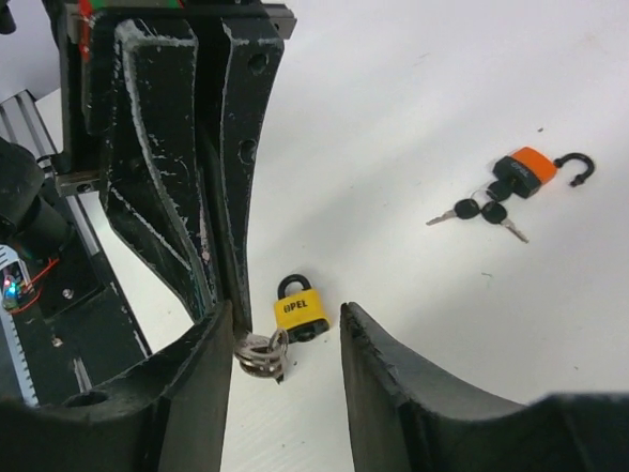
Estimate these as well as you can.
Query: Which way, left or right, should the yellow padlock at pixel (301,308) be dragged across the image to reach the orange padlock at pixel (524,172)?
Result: right
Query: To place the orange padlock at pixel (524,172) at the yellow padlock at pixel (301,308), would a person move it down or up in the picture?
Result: down
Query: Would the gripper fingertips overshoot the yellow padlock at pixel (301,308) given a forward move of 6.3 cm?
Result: no
